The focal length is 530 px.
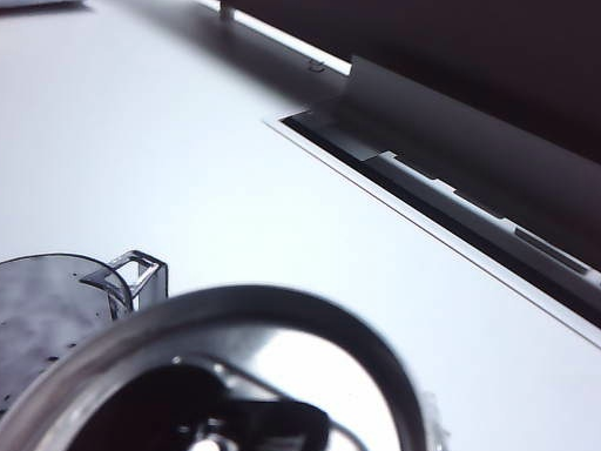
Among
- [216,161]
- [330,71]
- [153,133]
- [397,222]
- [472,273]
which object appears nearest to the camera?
[472,273]

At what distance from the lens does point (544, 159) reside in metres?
0.423

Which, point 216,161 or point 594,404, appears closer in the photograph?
point 594,404

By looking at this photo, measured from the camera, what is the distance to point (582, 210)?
41.2cm

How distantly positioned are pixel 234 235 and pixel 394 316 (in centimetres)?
13.2

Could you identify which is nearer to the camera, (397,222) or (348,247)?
(348,247)

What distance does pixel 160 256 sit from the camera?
1.224 ft

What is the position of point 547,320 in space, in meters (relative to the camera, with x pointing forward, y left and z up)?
(0.347, -0.160, -0.061)

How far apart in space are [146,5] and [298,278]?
64.2cm

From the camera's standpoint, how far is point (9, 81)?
58.0 centimetres

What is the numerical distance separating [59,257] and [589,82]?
0.383m

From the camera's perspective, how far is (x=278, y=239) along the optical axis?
0.395 m

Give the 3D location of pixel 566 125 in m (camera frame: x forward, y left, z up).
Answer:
(0.428, -0.215, 0.081)

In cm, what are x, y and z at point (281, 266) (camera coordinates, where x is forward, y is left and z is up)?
(37.2, 1.3, -2.8)

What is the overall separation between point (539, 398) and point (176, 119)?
40.2 cm

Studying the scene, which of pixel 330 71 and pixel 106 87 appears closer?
pixel 106 87

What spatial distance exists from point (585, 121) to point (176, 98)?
1.289 ft

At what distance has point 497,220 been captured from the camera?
0.426 meters

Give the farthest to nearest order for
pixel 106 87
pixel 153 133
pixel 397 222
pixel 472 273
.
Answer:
pixel 106 87, pixel 153 133, pixel 397 222, pixel 472 273

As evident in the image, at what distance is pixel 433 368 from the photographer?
1.023 ft

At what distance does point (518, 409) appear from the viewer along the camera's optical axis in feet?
0.964

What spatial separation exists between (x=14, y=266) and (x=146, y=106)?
1.173 feet

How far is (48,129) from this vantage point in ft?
1.649
